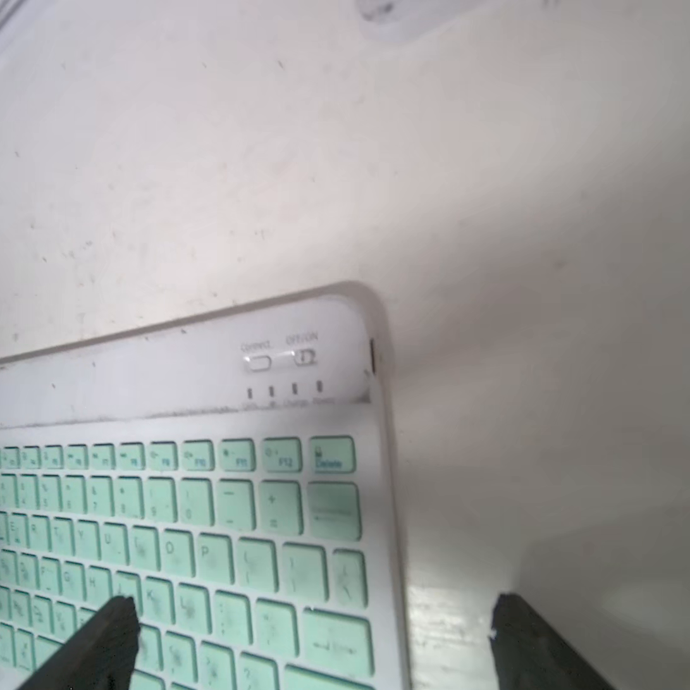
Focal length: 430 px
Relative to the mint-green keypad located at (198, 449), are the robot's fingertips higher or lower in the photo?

lower

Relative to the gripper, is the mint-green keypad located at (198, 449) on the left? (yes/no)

yes

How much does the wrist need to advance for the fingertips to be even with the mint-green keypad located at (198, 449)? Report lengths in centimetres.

5.5

